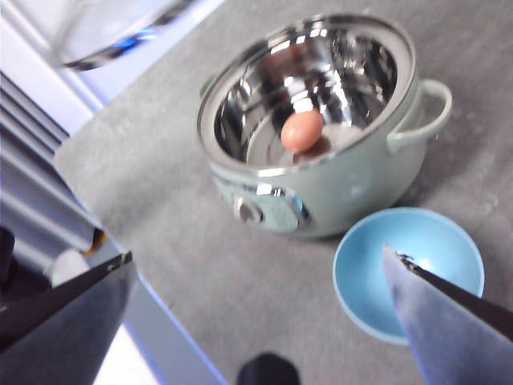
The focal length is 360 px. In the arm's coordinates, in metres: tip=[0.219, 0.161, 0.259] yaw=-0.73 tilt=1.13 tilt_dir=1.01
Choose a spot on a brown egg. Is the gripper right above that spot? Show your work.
Brown egg: pixel (302, 131)
Spot straight below the gripper: below the picture
Gap right in the picture ≈ -0.005 m
Gap up in the picture ≈ 0.262 m
Picture right, in the arm's axes = (cos(yaw), sin(yaw)) = (cos(-0.73), sin(-0.73)) = (0.745, -0.667)
Picture up, in the arm's axes = (-sin(yaw), cos(yaw)) = (0.667, 0.745)
Move = gap right × picture right + gap up × picture up = -0.005 × (0.745, -0.667) + 0.262 × (0.667, 0.745) = (0.171, 0.199) m
Target = tip + move = (0.219, 0.161) + (0.171, 0.199) = (0.390, 0.360) m
Distance to move = √(0.171² + 0.199²) = 0.262 m
Lined up (within 0.02 m)? 0.262 ≥ 0.02, so no
